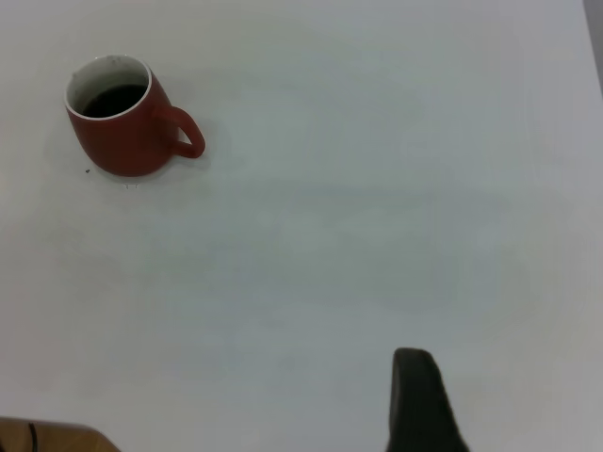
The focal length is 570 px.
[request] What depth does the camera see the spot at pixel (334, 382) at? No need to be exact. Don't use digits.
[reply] Four hundred sixty-nine millimetres
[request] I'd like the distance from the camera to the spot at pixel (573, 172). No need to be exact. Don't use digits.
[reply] Five hundred fifty-six millimetres
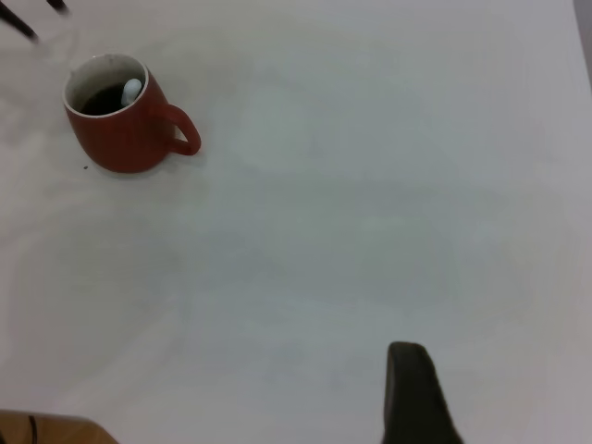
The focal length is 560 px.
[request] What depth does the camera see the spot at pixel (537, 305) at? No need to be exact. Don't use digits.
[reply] Four hundred eighty-nine millimetres
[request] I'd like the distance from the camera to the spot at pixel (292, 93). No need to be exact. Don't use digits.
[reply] Six hundred twenty-five millimetres
